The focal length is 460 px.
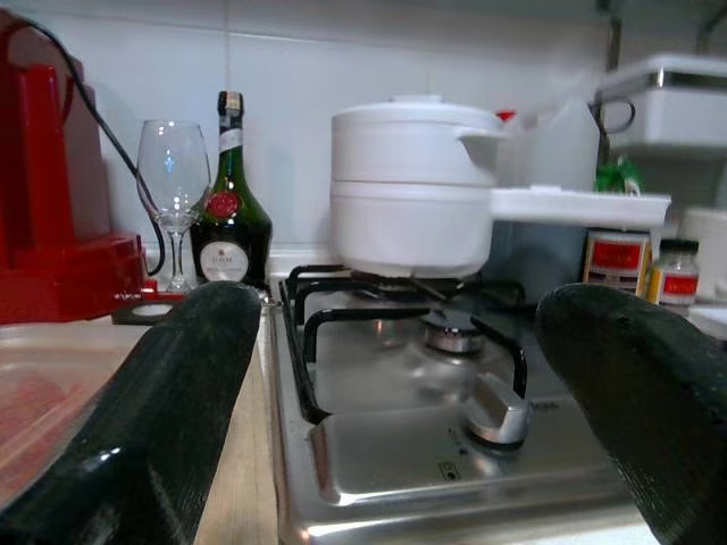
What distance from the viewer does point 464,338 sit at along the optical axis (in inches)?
13.84

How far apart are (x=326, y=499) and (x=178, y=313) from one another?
14.5 centimetres

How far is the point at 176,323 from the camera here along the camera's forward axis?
0.244 ft

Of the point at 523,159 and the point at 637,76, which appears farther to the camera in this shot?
the point at 637,76

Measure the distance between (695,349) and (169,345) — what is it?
0.078 metres

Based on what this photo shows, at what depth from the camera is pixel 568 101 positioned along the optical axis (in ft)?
1.788

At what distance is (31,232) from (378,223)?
330 millimetres

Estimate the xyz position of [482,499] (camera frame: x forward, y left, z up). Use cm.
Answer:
(19.3, -5.1, -9.9)

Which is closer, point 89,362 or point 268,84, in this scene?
point 89,362

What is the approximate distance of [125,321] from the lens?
0.396 meters

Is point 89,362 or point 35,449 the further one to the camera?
point 89,362

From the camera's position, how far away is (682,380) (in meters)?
0.063

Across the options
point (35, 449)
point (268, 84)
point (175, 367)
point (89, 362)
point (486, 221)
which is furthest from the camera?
point (268, 84)

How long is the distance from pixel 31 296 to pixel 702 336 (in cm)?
49.4

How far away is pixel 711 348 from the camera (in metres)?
0.067

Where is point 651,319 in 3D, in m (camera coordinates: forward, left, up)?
(0.074, -0.047, -0.009)

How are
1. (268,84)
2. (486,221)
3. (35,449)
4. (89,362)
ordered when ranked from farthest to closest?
(268,84) → (486,221) → (89,362) → (35,449)

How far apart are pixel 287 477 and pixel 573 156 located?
50.0 cm

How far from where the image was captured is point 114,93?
1.925 ft

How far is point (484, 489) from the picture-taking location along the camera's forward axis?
19.8cm

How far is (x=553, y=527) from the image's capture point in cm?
18.5

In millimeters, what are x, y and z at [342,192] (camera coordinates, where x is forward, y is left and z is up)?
(504, 21, 81)

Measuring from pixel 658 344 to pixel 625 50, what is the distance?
0.879m
